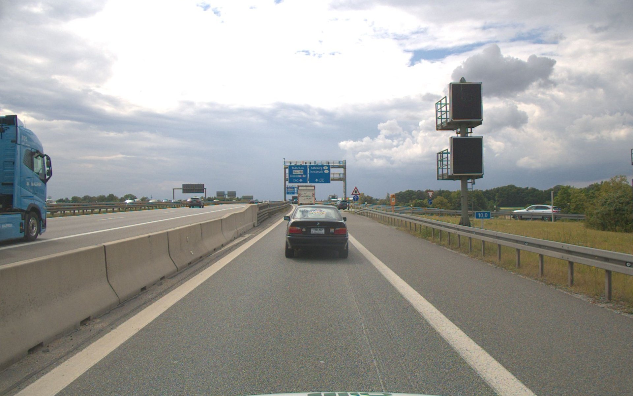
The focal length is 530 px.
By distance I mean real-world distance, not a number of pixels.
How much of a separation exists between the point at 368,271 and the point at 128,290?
16.9 ft

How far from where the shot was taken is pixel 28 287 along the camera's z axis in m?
5.39

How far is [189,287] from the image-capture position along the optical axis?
9182 millimetres

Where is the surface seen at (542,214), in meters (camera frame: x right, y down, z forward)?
(20.40, 1.75, 49.20)

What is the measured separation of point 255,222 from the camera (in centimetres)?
2882

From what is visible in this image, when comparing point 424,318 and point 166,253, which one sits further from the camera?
point 166,253

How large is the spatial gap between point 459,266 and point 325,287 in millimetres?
4705

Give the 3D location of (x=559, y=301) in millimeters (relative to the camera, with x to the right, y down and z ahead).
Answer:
(3728, 1585, 8324)

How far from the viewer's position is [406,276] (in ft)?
35.5

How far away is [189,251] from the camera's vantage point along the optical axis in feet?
41.4

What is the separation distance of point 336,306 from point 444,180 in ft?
61.6

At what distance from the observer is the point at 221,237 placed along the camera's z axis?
17461 mm

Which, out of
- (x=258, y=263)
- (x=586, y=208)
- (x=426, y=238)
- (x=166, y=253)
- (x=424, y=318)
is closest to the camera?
(x=424, y=318)

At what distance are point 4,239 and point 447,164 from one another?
17187 millimetres

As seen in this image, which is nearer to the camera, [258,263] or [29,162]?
[258,263]

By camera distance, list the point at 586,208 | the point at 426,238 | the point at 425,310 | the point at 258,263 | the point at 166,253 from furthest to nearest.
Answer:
the point at 586,208, the point at 426,238, the point at 258,263, the point at 166,253, the point at 425,310

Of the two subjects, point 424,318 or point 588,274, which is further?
point 588,274

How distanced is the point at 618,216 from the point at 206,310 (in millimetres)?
33018

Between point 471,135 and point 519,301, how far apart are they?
1767 cm

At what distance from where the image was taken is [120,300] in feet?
24.5

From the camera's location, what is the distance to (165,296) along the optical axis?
824 centimetres

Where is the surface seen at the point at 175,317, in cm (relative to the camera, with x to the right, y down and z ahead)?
(-188, 151, 685)

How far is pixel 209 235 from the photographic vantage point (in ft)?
50.9
